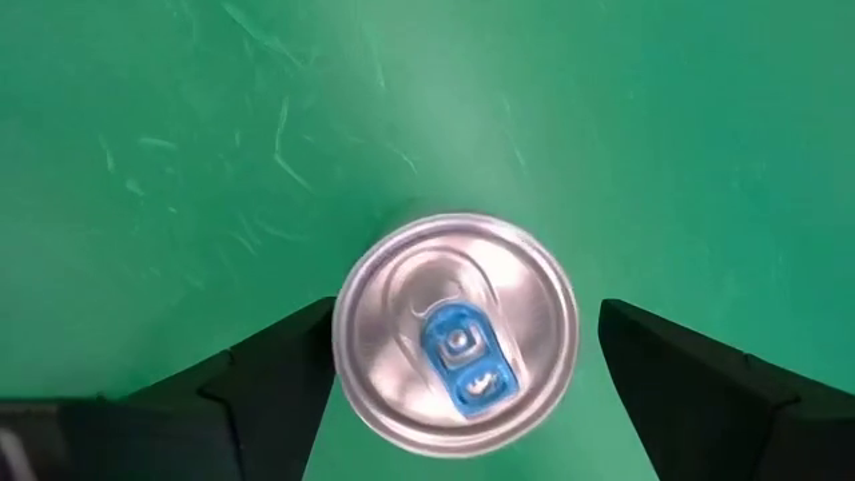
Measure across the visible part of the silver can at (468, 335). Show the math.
True size ≈ 4.8 cm
Endpoints: (333, 335), (577, 335)
Size in pixels = 577 - 333 = 244 px
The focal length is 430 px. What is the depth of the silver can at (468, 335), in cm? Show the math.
Depth = focal length * true size / size in pixels = 430 * 4.8 / 244 = 8.5 cm
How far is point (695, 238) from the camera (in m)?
0.221
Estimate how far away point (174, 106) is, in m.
0.204
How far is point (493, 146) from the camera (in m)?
0.214
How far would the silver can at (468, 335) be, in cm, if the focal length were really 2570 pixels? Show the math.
Depth = focal length * true size / size in pixels = 2570 * 4.8 / 244 = 50.6 cm
